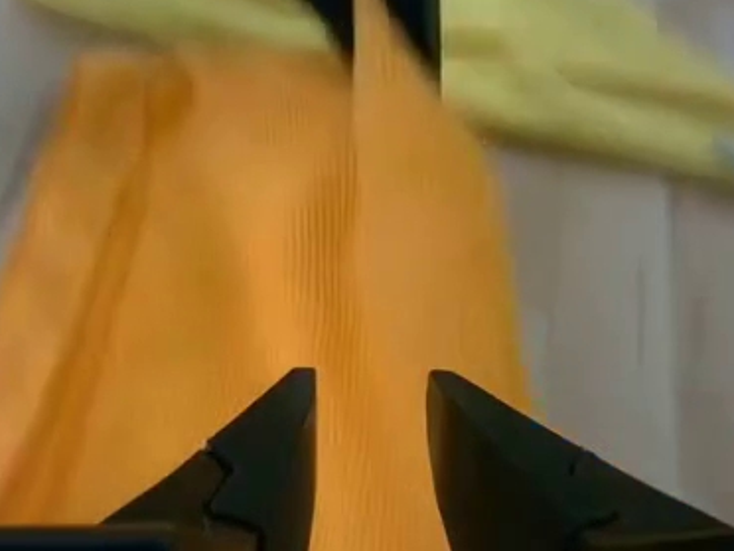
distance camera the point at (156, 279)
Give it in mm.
180 millimetres.
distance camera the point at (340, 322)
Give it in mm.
175 millimetres.
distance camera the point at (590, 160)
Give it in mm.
254 millimetres.
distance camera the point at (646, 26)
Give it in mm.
285 millimetres.
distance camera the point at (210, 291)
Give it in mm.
181 millimetres.
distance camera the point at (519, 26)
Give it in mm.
268 millimetres.
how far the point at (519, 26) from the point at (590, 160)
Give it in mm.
64 millimetres.
